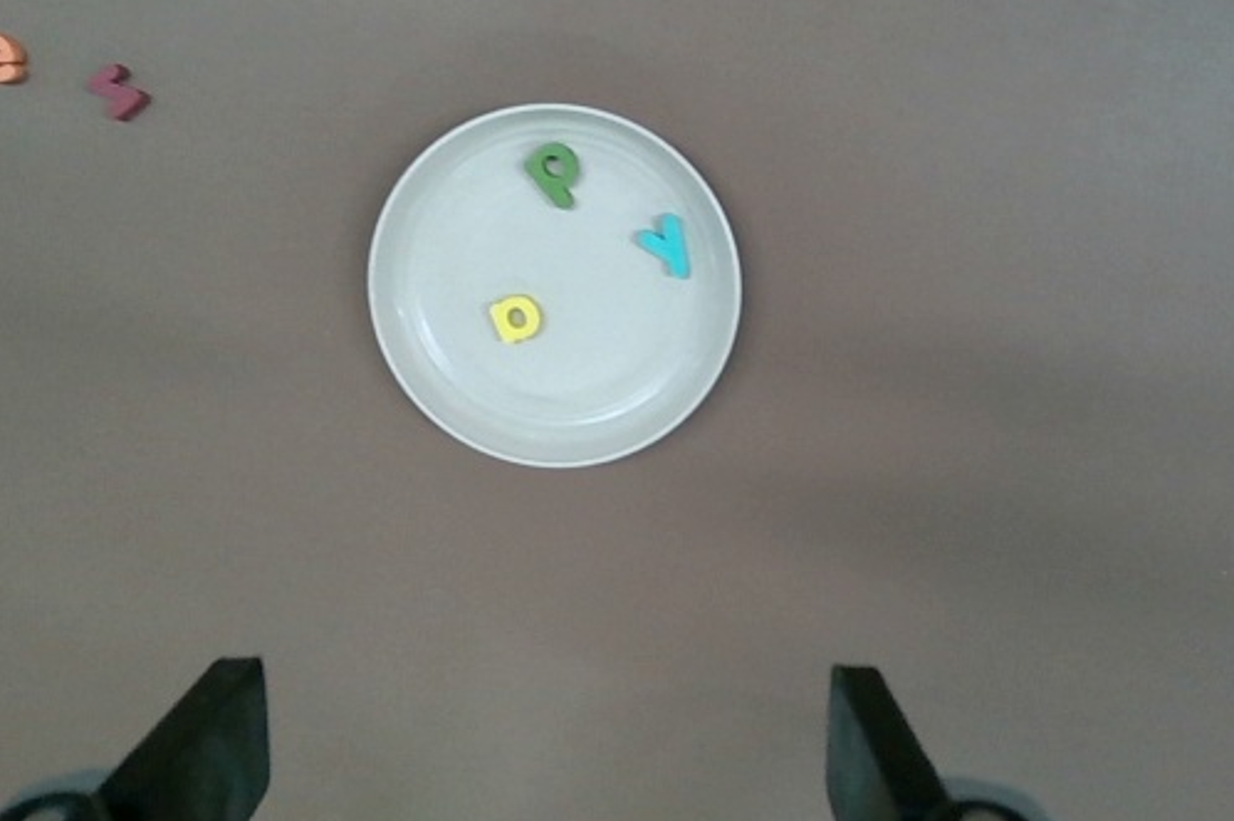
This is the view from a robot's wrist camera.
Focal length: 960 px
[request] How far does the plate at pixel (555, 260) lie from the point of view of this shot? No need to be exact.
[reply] roughly 0.53 metres
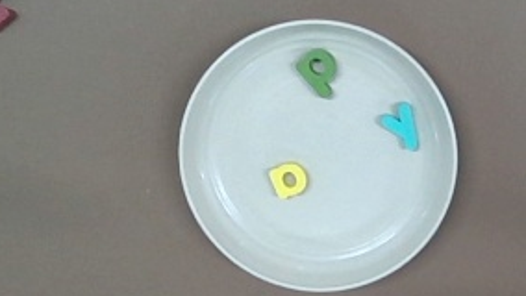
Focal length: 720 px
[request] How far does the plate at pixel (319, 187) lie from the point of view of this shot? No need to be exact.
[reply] roughly 0.54 metres
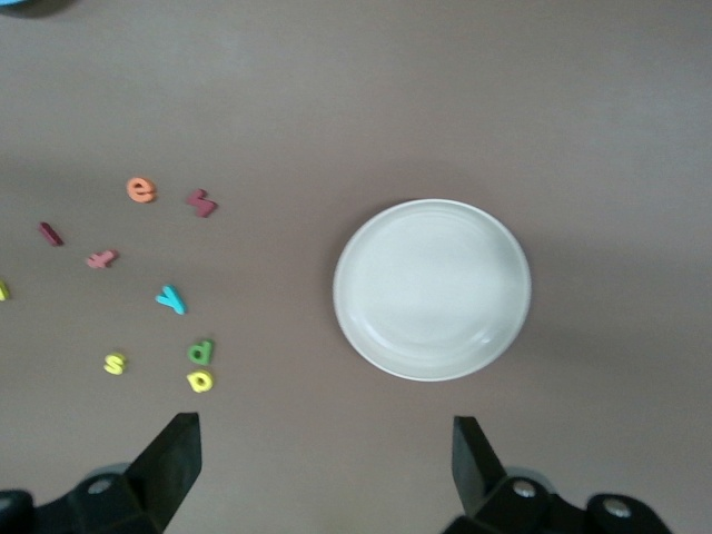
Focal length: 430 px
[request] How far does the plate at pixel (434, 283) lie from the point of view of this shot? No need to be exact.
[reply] roughly 0.46 metres
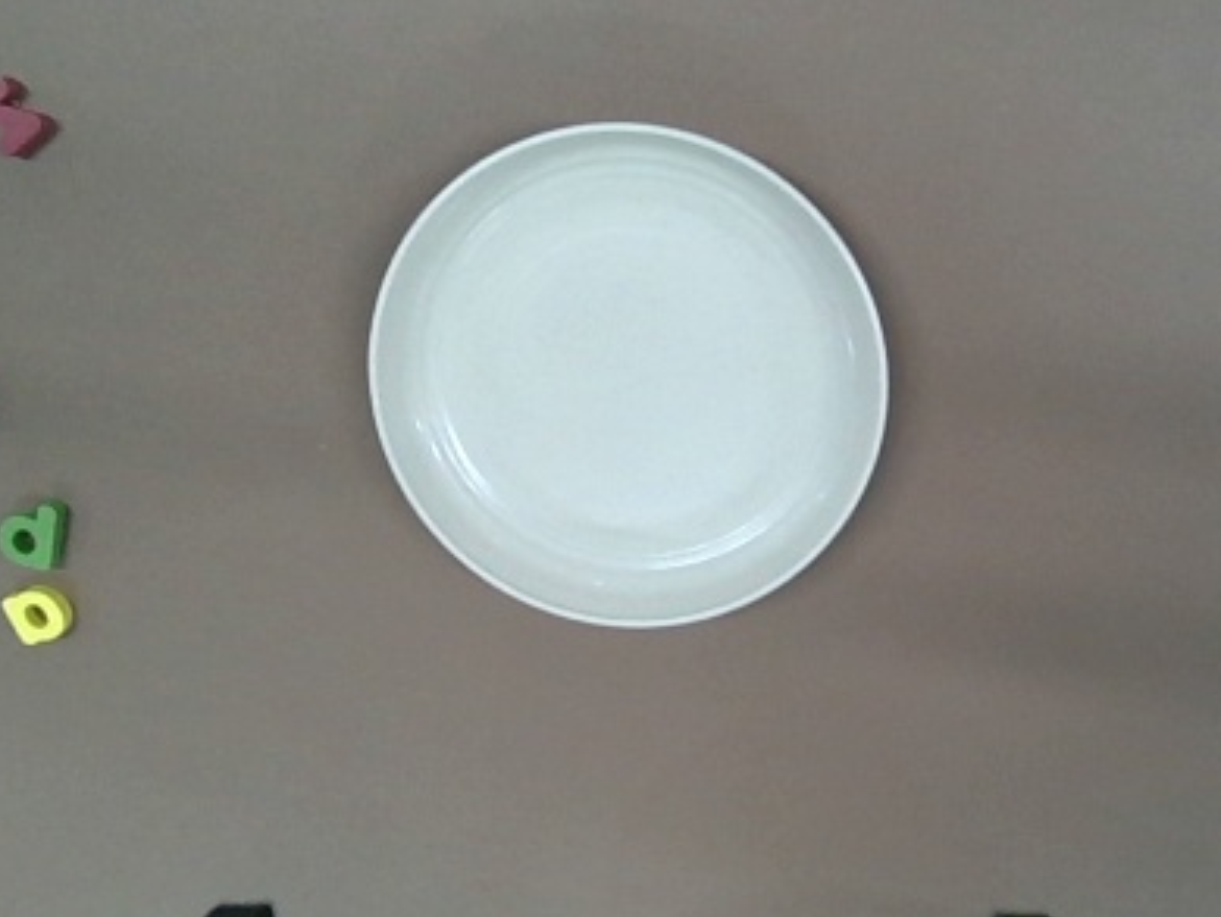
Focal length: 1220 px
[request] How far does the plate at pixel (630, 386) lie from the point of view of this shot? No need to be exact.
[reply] roughly 0.48 metres
